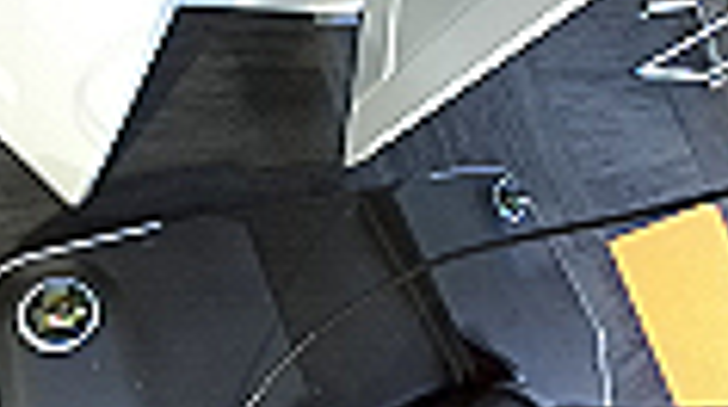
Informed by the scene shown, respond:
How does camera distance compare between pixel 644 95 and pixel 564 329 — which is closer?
pixel 564 329

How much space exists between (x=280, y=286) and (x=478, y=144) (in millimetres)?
769

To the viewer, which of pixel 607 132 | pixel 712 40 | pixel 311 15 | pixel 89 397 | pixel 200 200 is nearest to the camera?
pixel 89 397

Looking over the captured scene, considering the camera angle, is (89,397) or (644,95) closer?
(89,397)

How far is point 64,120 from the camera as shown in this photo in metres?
0.515

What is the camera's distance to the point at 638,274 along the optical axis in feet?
4.478

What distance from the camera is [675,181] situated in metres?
1.634

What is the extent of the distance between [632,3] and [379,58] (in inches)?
56.83

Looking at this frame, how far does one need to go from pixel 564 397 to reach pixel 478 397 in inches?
7.39

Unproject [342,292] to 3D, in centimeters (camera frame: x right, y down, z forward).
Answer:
(-2.4, 9.7, 60.1)

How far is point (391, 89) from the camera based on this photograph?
83.6cm

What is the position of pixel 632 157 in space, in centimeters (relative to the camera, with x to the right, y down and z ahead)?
(74.8, -12.9, 155.3)

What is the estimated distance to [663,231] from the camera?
58.17 inches

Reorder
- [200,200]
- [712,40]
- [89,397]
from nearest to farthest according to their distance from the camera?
[89,397] < [200,200] < [712,40]

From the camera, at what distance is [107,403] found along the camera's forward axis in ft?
1.320

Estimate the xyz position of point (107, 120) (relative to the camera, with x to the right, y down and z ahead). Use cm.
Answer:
(-21.9, -7.1, 47.0)

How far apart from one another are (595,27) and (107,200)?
1.537 m

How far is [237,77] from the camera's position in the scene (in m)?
0.926

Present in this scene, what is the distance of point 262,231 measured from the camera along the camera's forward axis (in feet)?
1.959

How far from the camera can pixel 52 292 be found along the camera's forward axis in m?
0.407

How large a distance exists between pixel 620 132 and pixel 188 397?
1.464 metres

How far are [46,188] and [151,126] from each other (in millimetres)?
172

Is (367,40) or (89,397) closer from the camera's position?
(89,397)
